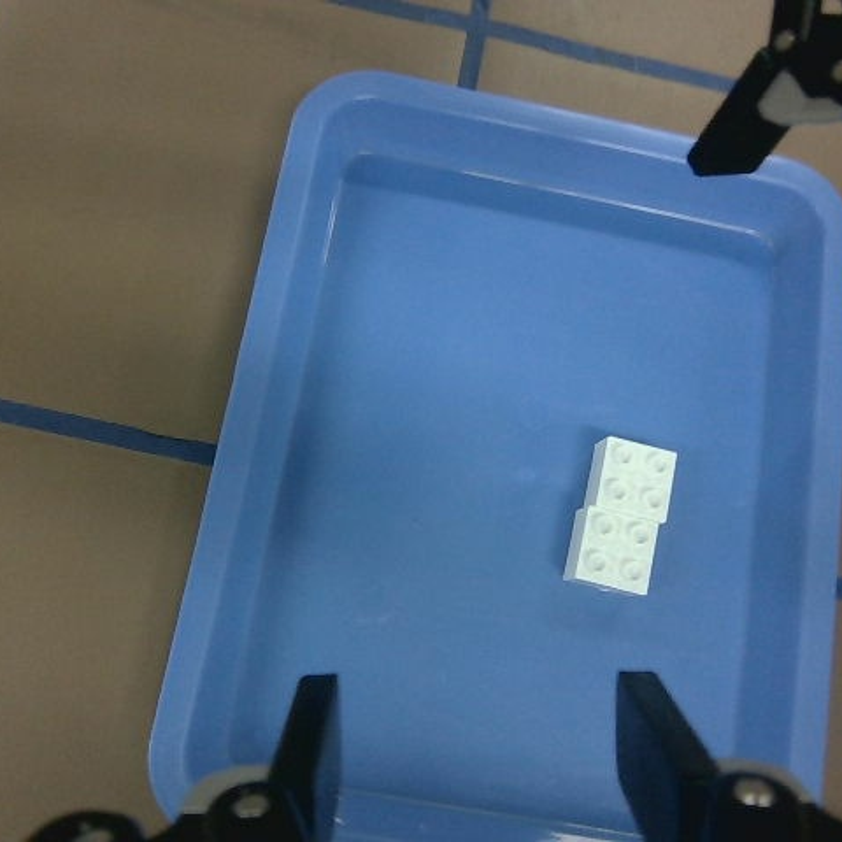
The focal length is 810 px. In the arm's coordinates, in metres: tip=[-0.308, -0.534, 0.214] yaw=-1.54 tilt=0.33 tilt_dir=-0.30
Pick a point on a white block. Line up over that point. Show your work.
White block: at (632, 474)
Where the gripper would land: (390, 647)
Error right in the picture ≈ 0.112 m
Error up in the picture ≈ 0.079 m
Picture right, in the arm's axes = (cos(yaw), sin(yaw)) = (cos(-1.54), sin(-1.54)) = (0.031, -1.000)
Picture up, in the arm's axes = (-sin(yaw), cos(yaw)) = (1.000, 0.031)
Move = error right × picture right + error up × picture up = 0.112 × (0.031, -1.000) + 0.079 × (1.000, 0.031) = (0.082, -0.110) m
New position = tip + move = (-0.308, -0.534) + (0.082, -0.110) = (-0.226, -0.644) m
Length of the move = √(0.082² + (-0.110)²) = 0.137 m
Already lined up (within 0.02 m)? 0.137 ≥ 0.02, so no
